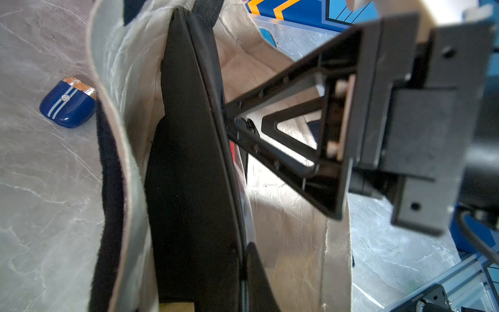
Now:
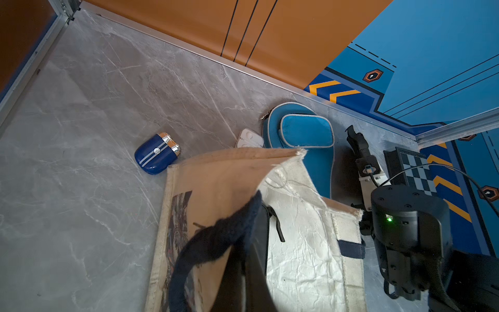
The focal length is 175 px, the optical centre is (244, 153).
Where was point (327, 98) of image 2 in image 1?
[273, 16]
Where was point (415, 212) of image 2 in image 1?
moved
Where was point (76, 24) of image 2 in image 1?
out of view
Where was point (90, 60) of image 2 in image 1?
out of view
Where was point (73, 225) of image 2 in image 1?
out of view
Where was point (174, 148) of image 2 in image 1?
[88, 92]
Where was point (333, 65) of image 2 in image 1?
out of view
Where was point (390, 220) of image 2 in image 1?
moved
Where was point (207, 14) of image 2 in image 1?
out of view
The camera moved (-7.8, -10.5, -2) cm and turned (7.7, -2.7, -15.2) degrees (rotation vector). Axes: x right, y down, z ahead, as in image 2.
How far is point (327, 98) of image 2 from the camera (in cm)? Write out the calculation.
In image 1: (273, 16)
Lens distortion: small, but non-square pixels can throw off triangulation
Estimated depth ~ 59.6 cm
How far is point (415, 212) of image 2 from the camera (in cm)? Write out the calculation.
In image 1: it moved, so can't triangulate
Estimated depth ~ 20.6 cm
